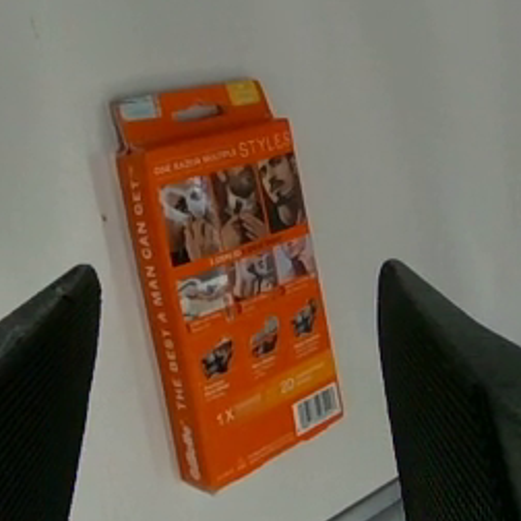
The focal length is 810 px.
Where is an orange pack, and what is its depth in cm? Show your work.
Location: (207, 160)
Opposite edges: (192, 89), (266, 462)
Apparent size = √((266 - 192)² + (462 - 89)²) = 380 px
Real size ≈ 19.9 cm
Depth = focal length · real size / apparent size = 810 · 19.9 / 380 = 42.4 cm
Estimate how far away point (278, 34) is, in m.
0.48
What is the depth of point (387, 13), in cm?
54.5
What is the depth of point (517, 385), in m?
0.09
